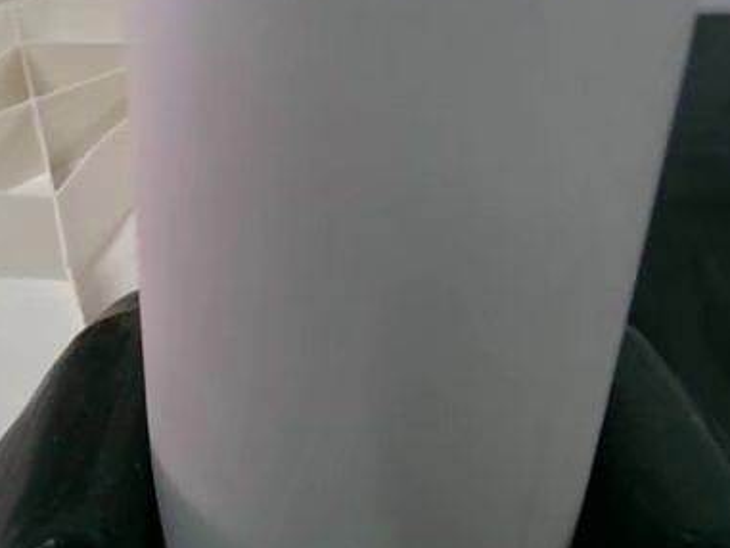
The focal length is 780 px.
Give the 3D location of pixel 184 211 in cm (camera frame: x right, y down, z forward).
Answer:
(-1.3, -0.4, 5.3)

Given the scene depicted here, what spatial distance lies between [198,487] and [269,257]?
0.063ft

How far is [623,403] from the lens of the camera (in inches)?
2.57

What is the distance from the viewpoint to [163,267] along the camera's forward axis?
2.16 inches

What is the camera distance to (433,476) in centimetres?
5.5

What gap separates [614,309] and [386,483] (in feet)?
0.067

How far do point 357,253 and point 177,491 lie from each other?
2.4 centimetres

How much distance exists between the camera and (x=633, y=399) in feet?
0.215

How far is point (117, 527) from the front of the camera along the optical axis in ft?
0.179

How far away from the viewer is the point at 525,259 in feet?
0.177

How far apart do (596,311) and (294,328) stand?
0.070ft

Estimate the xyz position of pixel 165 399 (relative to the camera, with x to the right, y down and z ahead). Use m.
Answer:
(-0.015, 0.009, 0.058)

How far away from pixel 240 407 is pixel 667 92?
0.124 feet

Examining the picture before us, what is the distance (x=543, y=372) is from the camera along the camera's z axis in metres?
0.056

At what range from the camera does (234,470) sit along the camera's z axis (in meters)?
0.056

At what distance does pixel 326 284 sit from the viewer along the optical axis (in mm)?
52

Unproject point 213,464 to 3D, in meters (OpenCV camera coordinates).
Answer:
(-0.011, 0.014, 0.056)
